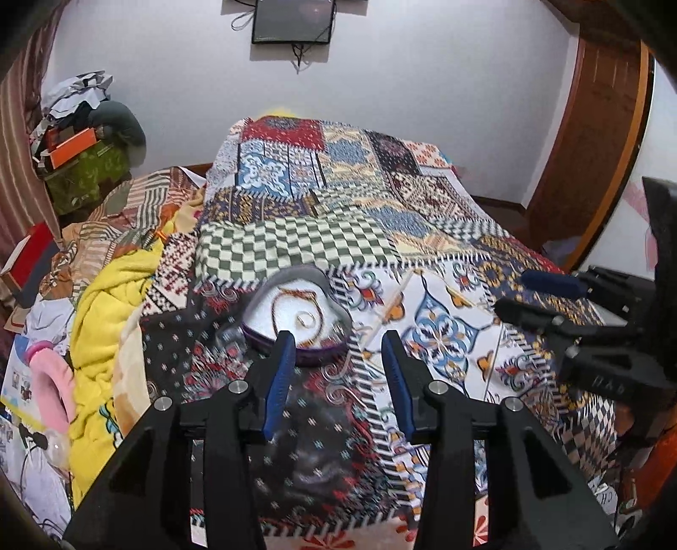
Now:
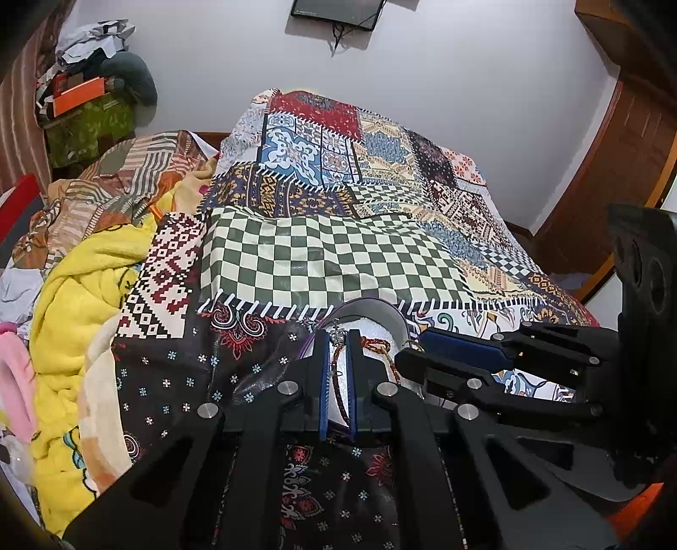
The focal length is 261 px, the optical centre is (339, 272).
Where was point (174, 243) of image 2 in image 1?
[177, 254]
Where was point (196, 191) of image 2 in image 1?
[191, 217]
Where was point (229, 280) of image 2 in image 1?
[213, 268]
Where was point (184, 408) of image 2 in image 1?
[186, 351]
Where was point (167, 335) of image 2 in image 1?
[176, 308]
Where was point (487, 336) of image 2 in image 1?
[409, 287]
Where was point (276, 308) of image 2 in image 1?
[244, 282]
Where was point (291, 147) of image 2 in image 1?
[261, 168]
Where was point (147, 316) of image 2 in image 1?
[162, 300]
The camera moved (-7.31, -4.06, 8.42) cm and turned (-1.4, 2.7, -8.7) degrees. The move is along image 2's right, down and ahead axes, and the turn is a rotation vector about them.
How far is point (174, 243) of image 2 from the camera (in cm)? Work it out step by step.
In image 1: (177, 254)
Lens distortion: too large to triangulate
Estimated depth ≈ 22.0 cm
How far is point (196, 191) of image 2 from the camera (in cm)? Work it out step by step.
In image 1: (191, 217)
Lens distortion: too large to triangulate
Estimated depth ≈ 38.2 cm
